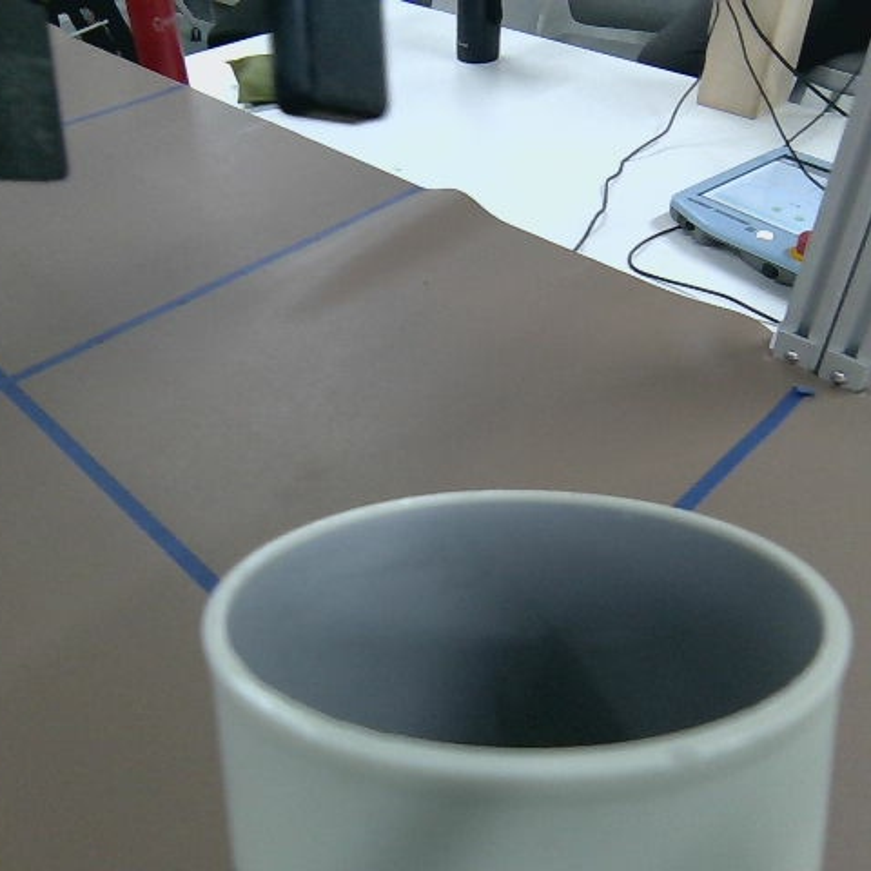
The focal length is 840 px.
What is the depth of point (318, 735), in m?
0.095
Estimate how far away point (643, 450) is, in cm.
51.0
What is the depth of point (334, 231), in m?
0.721
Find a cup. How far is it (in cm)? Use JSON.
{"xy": [492, 679], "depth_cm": 15.5}
